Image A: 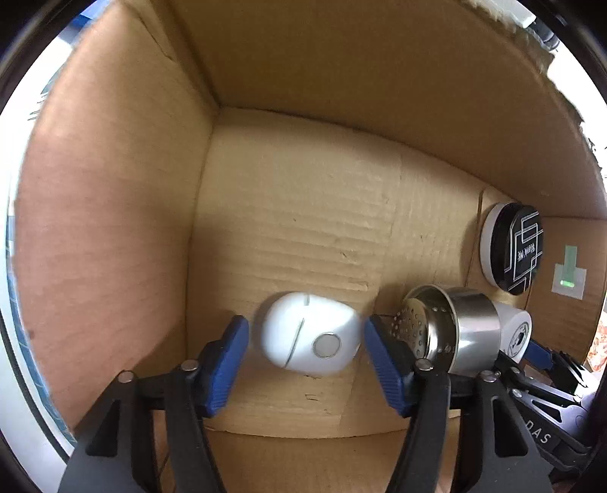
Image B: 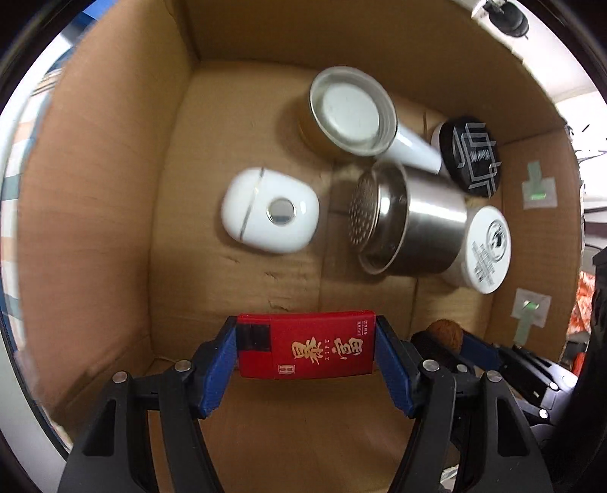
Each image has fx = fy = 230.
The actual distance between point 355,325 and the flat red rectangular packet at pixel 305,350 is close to 3 centimetres.
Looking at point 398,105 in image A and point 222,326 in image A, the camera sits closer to point 398,105 in image A.
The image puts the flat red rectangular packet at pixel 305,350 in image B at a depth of 10 centimetres.
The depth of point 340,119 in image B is 12 centimetres.
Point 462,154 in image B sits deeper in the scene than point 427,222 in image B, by 4 centimetres.
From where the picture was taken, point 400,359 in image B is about 7 centimetres away.
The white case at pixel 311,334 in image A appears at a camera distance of 11 centimetres.
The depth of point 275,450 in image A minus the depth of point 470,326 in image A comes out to 5 centimetres.
